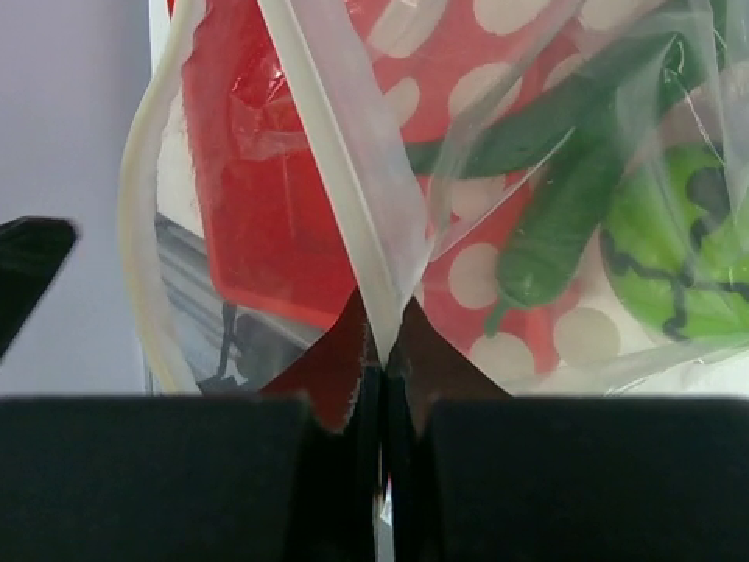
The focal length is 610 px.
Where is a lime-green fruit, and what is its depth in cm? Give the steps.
Pixel: (701, 270)
Endpoints: (712, 338), (717, 152)
Size in the image = √((717 − 712)² + (338 − 152)²) = 186 px
Real size ≈ 9.2 cm
Distance from the camera = focal length × real size ÷ size in the image = 610 × 9.2 ÷ 186 = 30.2 cm
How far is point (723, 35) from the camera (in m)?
0.275
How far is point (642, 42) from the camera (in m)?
0.284
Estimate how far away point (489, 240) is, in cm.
30.7
